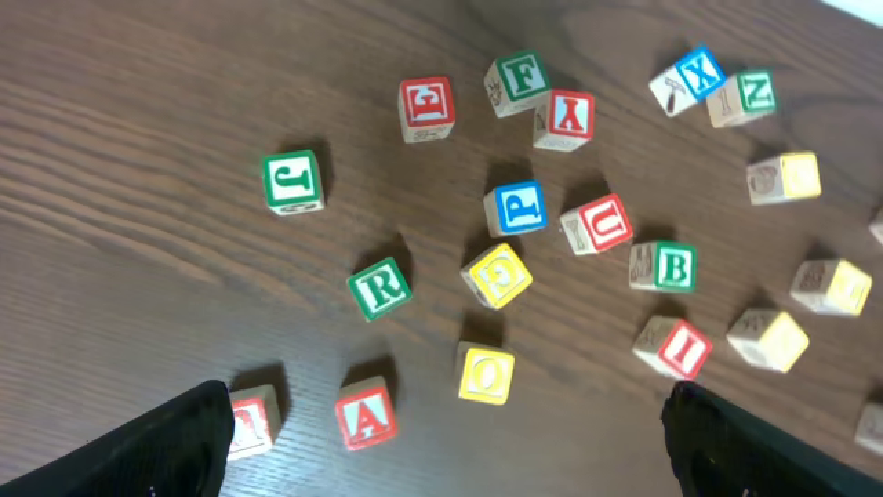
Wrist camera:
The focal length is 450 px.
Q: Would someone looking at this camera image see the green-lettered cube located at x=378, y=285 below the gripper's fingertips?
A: no
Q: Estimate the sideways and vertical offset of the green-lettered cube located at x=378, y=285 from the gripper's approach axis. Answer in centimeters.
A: left by 3.8 centimeters and down by 6.1 centimeters
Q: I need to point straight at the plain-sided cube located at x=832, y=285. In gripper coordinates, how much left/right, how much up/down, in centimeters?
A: right by 27.1 centimeters and down by 8.7 centimeters
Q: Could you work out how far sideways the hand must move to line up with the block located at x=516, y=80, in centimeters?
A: right by 4.6 centimeters
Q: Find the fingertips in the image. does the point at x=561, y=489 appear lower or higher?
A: lower
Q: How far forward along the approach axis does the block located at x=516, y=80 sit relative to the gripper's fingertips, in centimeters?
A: 23.0 centimeters
